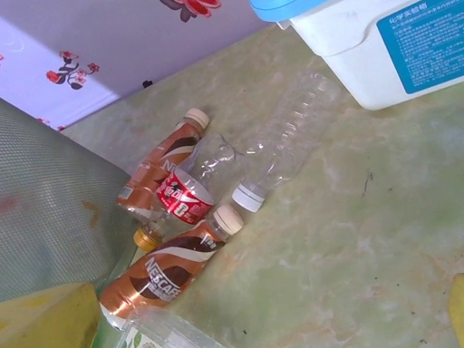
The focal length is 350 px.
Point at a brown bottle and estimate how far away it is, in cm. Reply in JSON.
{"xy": [163, 274], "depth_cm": 34.9}
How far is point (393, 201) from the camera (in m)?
0.309
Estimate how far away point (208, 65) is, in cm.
58.0
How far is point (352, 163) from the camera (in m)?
0.349
